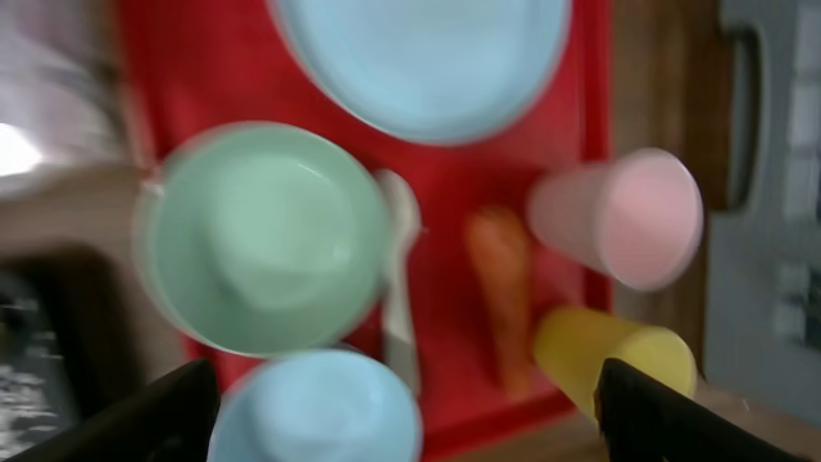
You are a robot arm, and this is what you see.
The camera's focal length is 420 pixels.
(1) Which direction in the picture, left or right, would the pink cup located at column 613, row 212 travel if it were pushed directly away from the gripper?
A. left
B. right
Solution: B.
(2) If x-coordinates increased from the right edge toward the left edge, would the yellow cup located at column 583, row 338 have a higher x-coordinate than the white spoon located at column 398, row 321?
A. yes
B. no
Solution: B.
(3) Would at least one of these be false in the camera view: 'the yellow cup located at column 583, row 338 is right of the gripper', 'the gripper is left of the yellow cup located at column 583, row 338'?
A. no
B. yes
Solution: A.
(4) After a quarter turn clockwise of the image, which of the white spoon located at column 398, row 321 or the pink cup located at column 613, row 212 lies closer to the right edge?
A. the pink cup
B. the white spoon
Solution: A.
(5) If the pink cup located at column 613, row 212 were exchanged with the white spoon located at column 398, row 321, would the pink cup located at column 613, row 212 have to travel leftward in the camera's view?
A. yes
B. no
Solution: A.
